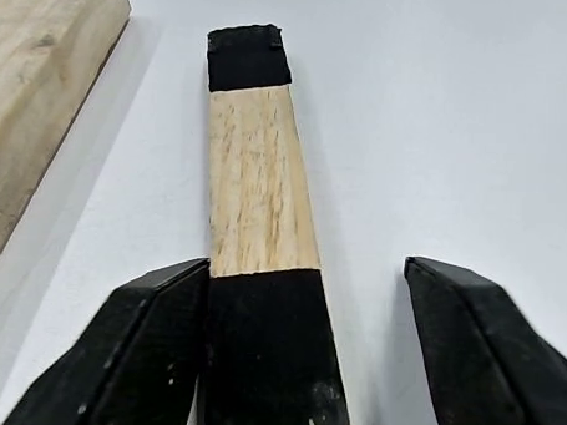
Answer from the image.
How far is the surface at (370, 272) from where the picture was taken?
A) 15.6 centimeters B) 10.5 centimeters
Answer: B
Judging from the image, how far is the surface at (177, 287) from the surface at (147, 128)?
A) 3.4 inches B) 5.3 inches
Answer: A
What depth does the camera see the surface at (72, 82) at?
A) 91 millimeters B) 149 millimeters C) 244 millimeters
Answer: B
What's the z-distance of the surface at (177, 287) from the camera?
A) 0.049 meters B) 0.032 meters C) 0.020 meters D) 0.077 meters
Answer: D
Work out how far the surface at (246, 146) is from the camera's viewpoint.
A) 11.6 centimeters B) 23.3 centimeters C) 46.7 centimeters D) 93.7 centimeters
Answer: A
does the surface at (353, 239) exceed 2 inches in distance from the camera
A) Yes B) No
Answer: A
